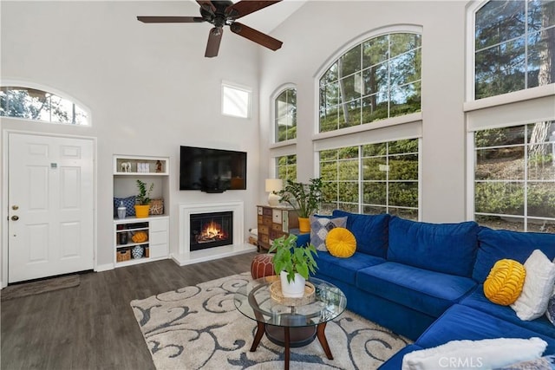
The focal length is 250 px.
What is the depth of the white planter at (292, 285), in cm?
199.7
